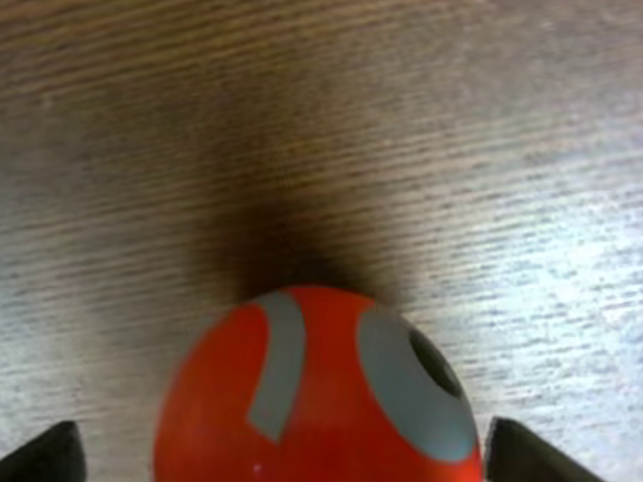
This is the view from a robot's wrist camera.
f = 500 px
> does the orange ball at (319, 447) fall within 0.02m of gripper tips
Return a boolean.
false
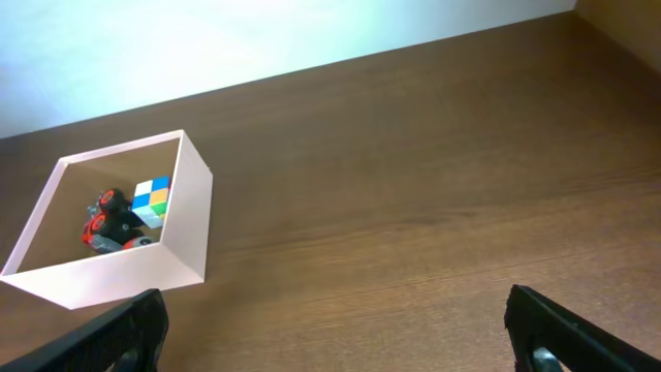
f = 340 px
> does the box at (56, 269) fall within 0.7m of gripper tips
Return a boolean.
true
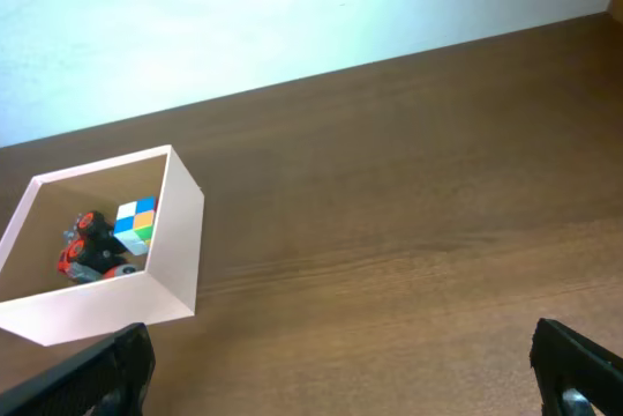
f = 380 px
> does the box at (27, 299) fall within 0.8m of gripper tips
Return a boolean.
true
